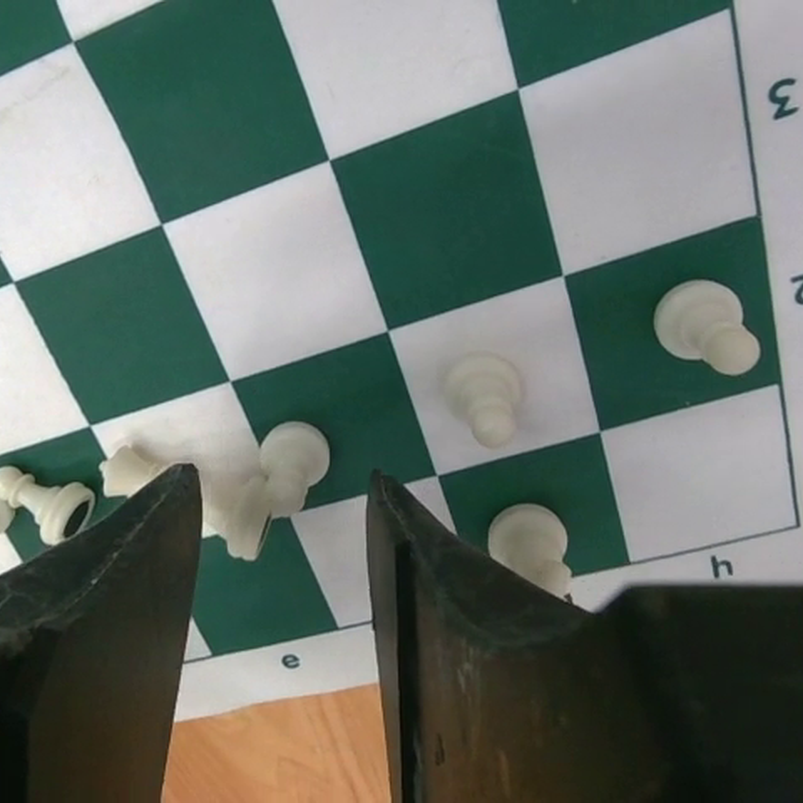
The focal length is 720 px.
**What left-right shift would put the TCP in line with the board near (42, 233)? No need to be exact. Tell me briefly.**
Maybe 5 centimeters left.

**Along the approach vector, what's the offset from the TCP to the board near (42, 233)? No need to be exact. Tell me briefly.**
4 centimeters in the pointing direction.

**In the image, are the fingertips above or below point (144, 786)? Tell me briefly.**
The fingertips appear above point (144, 786) in the image.

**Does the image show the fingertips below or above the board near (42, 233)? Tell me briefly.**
The fingertips appear below the board near (42, 233) in the image.

